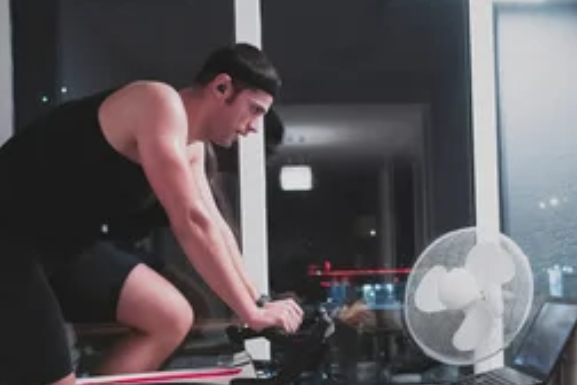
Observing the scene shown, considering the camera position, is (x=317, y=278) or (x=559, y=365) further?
(x=317, y=278)

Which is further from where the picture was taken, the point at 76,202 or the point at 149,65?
the point at 149,65

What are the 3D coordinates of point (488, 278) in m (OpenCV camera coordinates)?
(0.50, 0.21, 2.05)

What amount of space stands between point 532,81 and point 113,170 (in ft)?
4.32

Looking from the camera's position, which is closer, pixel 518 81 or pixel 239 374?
pixel 239 374

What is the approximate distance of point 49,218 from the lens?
2.05 meters

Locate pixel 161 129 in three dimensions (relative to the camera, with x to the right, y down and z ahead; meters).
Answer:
(-0.28, -0.14, 1.95)

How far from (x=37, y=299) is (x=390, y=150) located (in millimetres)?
1111

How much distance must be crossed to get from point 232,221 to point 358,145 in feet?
1.44

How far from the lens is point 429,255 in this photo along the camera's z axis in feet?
6.92

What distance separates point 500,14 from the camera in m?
2.61

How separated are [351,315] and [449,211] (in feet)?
1.40

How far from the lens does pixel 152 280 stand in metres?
2.32

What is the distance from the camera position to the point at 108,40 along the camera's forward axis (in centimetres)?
256

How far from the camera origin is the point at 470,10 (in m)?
2.50

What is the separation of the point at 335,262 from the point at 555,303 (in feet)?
2.29

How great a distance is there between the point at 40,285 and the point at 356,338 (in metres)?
0.94

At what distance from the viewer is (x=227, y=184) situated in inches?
98.2

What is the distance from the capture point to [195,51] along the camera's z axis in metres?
2.54

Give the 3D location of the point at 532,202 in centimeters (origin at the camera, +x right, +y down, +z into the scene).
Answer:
(75, 3, 255)

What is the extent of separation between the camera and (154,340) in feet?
7.47
